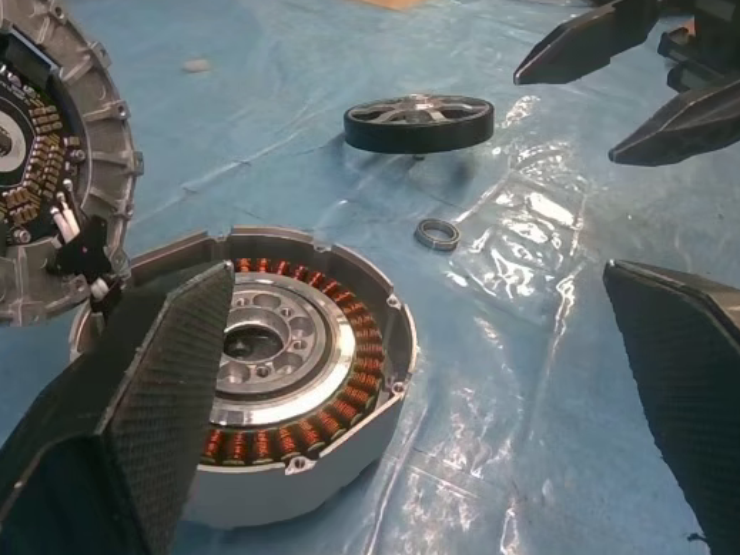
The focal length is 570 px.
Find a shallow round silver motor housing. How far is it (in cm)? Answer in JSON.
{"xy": [320, 347], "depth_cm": 16.4}
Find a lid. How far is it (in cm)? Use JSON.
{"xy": [14, 114], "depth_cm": 13.8}
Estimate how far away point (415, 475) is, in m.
0.176
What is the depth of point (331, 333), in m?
0.170
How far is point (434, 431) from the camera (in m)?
0.190
